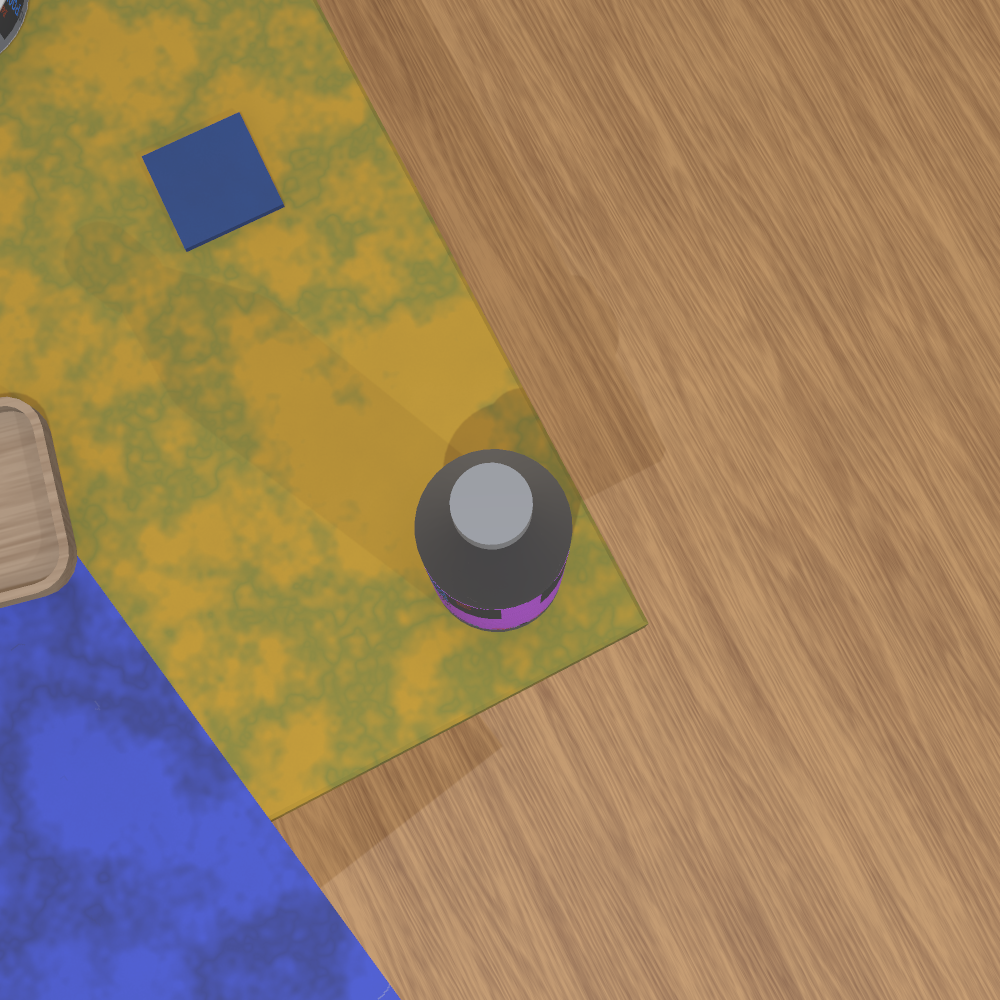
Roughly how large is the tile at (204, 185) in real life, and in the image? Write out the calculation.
True size ≈ 5.3 cm
Edge pixels: (164, 204), (261, 159)
Size in the image = √((261 - 164)² + (204 - 159)²) = 107 px
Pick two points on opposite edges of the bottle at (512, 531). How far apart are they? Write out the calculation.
True size ≈ 6.2 cm
Edge pixels: (426, 570), (569, 506)
Size in the image = √((569 - 426)² + (570 - 506)²) = 157 px
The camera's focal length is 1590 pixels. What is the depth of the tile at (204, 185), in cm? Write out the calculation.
Distance from the camera = focal length × true size / size in the image = 1590 × 5.3 / 107 = 78.8 cm
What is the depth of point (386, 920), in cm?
150.5
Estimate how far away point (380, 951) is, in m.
1.50
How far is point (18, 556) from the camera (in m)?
0.76
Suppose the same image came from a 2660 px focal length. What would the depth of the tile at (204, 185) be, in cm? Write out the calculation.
Distance from the camera = focal length × true size / size in the image = 2660 × 5.3 / 107 = 131.8 cm
